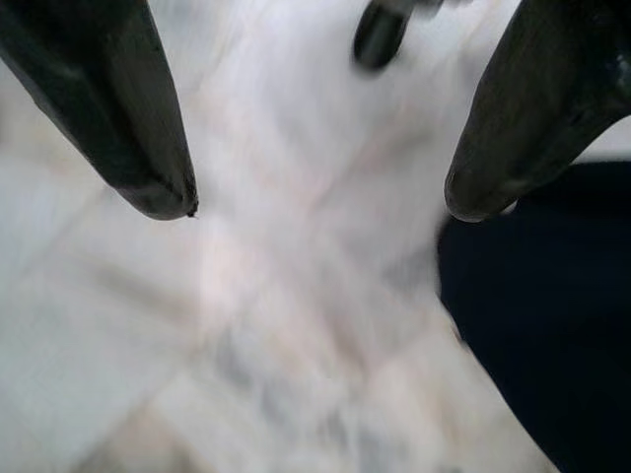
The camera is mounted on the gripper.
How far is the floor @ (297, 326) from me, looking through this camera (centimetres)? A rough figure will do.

70 cm

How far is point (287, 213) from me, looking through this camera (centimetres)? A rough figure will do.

66 cm

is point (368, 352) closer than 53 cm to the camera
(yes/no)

no

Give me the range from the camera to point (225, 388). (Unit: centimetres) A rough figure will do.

74 cm

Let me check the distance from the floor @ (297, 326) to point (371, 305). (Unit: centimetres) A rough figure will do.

14 cm

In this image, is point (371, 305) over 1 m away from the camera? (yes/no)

no

